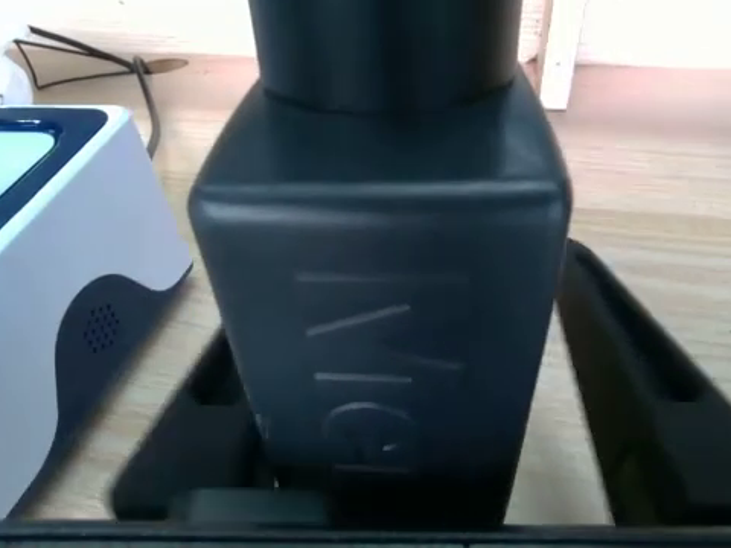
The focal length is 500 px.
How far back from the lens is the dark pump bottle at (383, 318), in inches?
2.2 inches
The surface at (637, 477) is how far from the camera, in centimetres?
7.5 centimetres
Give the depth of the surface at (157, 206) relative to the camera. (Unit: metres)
0.172 metres
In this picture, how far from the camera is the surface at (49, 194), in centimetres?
12.9 centimetres
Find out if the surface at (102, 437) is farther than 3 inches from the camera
Yes
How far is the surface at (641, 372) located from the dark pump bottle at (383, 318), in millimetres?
53 millimetres
